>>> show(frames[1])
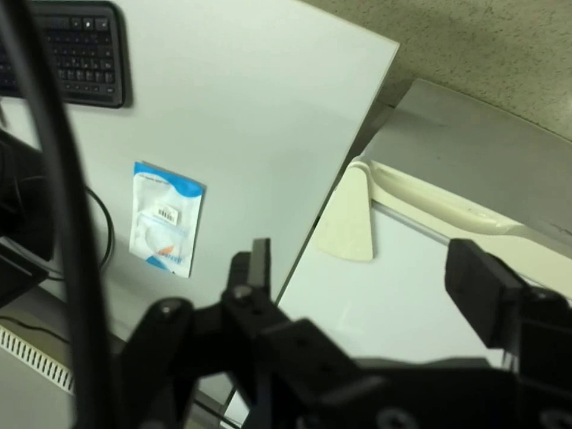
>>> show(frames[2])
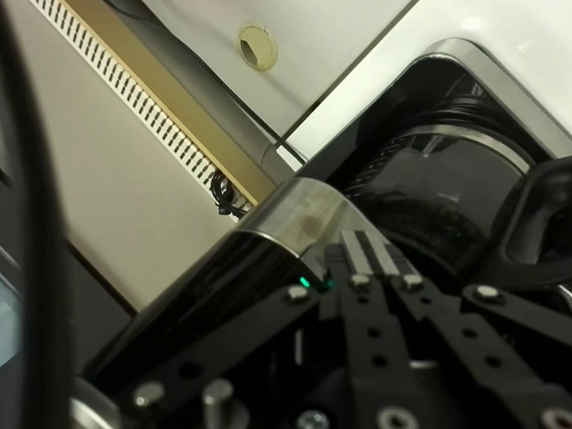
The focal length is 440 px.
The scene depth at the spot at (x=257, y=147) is 66 cm.
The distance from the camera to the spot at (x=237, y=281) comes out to 16 cm.
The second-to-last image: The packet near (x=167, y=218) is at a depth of 80 cm.
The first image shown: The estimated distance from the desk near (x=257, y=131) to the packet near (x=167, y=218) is 25 cm.
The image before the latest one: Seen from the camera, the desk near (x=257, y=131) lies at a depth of 68 cm.
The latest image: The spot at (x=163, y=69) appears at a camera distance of 63 cm.
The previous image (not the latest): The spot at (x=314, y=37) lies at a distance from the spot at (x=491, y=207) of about 32 cm.
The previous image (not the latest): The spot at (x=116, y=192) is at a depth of 83 cm.
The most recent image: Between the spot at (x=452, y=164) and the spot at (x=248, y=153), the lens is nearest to the spot at (x=452, y=164).
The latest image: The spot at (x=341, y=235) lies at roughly 17 cm from the camera.
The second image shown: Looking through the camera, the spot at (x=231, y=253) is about 17 cm away.
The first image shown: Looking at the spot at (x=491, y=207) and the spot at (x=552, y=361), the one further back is the spot at (x=491, y=207).
